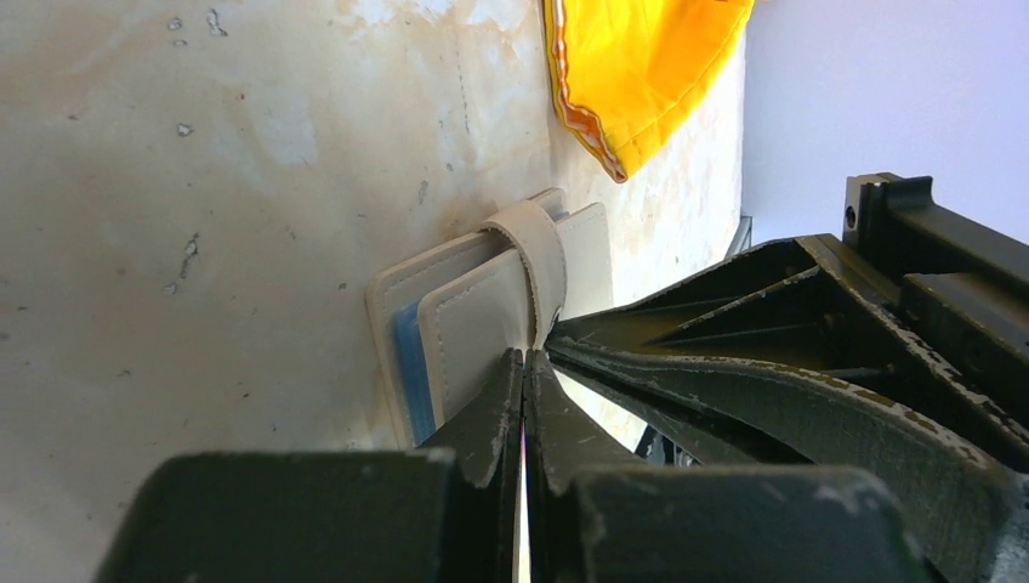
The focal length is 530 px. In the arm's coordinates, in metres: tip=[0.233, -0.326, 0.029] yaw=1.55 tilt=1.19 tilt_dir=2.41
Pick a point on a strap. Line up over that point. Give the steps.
Strap: pixel (523, 221)
Where the gripper would land: (523, 359)
Error right in the picture ≈ 0.006 m
Error up in the picture ≈ 0.039 m
Picture right, in the arm's axes = (cos(yaw), sin(yaw)) = (cos(1.55), sin(1.55)) = (0.021, 1.000)
Picture up, in the arm's axes = (-sin(yaw), cos(yaw)) = (-1.000, 0.021)
Move = error right · picture right + error up · picture up = 0.006 · (0.021, 1.000) + 0.039 · (-1.000, 0.021) = (-0.039, 0.007) m
Target = tip + move = (0.233, -0.326) + (-0.039, 0.007) = (0.194, -0.319) m
Distance to move = √((-0.039)² + 0.007²) = 0.040 m
Lined up to begin with (within 0.02 m)? 0.040 ≥ 0.02, so no
